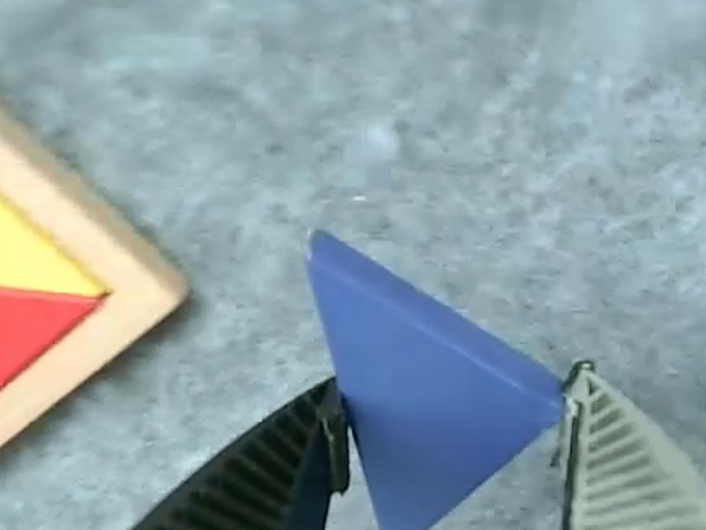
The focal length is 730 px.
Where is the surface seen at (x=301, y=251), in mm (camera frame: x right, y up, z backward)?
(-10, 3, -149)

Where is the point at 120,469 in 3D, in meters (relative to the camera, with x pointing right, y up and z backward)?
(-0.056, -0.049, -0.178)

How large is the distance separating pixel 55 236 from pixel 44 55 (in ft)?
0.107

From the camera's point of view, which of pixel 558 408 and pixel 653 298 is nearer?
pixel 558 408

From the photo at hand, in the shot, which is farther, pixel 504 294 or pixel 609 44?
pixel 504 294

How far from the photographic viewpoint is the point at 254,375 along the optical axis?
0.535 ft

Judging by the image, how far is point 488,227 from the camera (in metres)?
0.143

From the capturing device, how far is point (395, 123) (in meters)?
0.135

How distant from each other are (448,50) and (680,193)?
5.2 centimetres

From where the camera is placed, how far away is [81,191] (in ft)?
0.470

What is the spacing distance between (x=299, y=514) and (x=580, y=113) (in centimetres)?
8.4

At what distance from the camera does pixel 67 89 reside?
5.43 inches

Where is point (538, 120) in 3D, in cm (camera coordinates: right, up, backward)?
(3.4, 2.6, -13.2)

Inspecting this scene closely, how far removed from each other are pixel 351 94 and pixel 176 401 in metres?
0.081

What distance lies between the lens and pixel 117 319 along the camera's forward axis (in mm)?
150

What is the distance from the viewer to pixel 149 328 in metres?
0.160

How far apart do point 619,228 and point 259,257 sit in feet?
0.236

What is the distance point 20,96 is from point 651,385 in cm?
13.9

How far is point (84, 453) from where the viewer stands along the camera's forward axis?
0.177 m

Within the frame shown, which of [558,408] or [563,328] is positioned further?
[563,328]

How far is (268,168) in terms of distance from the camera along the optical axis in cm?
14.1
